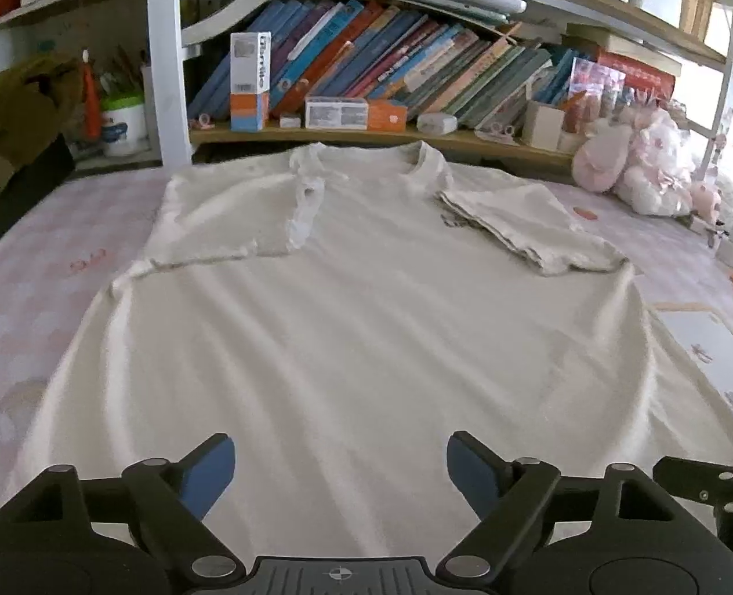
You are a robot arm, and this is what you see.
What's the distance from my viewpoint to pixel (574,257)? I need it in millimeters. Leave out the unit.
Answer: 389
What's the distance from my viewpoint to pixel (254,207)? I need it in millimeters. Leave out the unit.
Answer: 436
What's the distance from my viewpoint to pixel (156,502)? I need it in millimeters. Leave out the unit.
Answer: 71
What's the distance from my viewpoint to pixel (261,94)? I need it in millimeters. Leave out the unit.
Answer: 534
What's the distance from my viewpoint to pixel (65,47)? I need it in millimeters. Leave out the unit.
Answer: 607
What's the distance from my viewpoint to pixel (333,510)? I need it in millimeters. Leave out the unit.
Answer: 184
